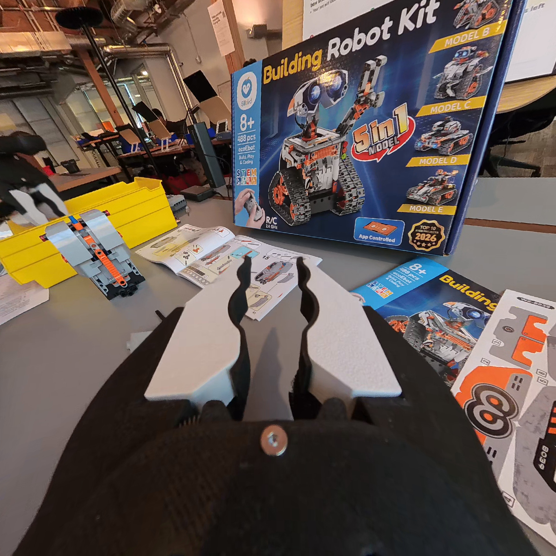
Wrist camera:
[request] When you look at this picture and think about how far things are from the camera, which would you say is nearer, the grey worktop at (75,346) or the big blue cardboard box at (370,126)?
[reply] The big blue cardboard box
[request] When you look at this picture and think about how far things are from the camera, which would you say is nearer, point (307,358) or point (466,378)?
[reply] Point (307,358)
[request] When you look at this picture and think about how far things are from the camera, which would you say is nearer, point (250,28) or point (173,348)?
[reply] Point (173,348)
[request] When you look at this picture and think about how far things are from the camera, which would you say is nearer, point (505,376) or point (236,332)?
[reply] Point (236,332)
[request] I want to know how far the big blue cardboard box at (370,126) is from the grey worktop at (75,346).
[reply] Roughly 416 mm
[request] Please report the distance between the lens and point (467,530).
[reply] Roughly 39 mm
